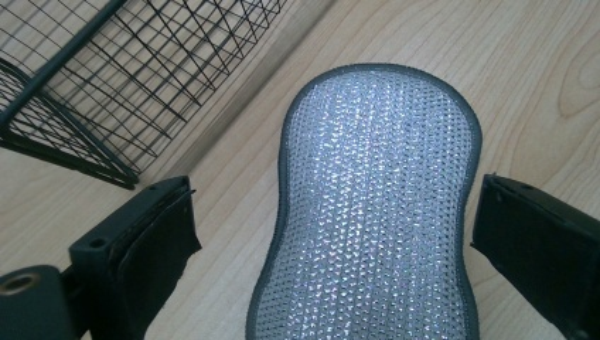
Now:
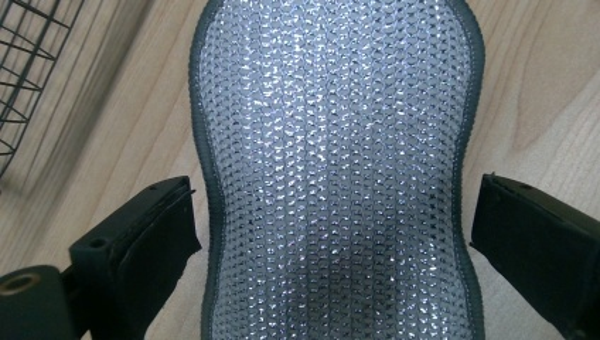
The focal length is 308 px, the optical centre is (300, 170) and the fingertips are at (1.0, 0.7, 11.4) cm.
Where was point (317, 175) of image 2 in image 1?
[359, 196]
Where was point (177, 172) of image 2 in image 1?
[257, 188]
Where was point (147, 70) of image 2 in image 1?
[253, 121]
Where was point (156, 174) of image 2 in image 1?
[242, 188]
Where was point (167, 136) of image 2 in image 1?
[256, 164]
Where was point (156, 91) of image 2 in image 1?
[256, 134]
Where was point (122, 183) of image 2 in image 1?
[216, 191]
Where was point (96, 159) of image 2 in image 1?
[204, 172]
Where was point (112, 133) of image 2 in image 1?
[219, 156]
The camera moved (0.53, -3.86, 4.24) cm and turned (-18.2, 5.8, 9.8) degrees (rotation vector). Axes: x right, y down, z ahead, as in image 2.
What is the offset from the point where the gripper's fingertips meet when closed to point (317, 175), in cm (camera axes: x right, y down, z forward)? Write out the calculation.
In image 1: (359, 196)
Lens distortion: small
Corrected for the turn = (359, 196) rotated by (18.2, -5.8, -9.8) degrees = (323, 89)
Shift in y = 89 - 175 = -86 px
Pixels from centre = 89 - 170 = -81 px
Depth = (focal length × move down - pixels from centre × move ahead) / shift = (308 × (-3.86) - (-81) × 4.24) / (-86) = (-1188.88 - (-343.44)) / (-86) = -845.44 / (-86) = 9.8 cm
Right of the camera = (x - centre x) × depth / focal length = (317 - 300) × 9.8 / 308 = 0.5 cm
Down from the camera = (y - centre y) × depth / focal length = (175 - 170) × 9.8 / 308 = 0.2 cm
From the fingertips = (right, down, depth) - fingertips = (0.5, 0.2, 9.8) - (1.0, 0.7, 11.4) = (-0.5, -0.5, -1.6) cm
Would the fingertips close on that exact spot? maybe
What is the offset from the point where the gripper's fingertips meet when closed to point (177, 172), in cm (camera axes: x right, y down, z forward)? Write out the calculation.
In image 1: (257, 188)
Lens distortion: small
Corrected for the turn = (257, 188) rotated by (18.2, -5.8, -9.8) degrees = (218, 98)
Shift in y = 98 - 172 = -74 px
Pixels from centre = 98 - 170 = -72 px
Depth = (focal length × move down - pixels from centre × move ahead) / shift = (308 × (-3.86) - (-72) × 4.24) / (-74) = (-1188.88 - (-305.28)) / (-74) = -883.6 / (-74) = 11.9 cm
Right of the camera = (x - centre x) × depth / focal length = (177 - 300) × 11.9 / 308 = -4.8 cm
Down from the camera = (y - centre y) × depth / focal length = (172 - 170) × 11.9 / 308 = 0.1 cm
From the fingertips = (right, down, depth) - fingertips = (-4.8, 0.1, 11.9) - (1.0, 0.7, 11.4) = (-5.8, -0.6, 0.5) cm
Would the fingertips close on that exact spot? no
